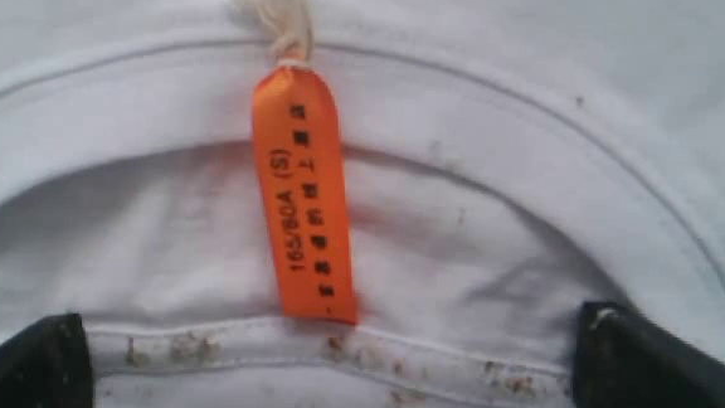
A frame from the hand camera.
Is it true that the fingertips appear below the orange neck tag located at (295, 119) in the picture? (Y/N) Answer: Y.
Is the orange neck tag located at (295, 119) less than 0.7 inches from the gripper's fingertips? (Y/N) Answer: N.
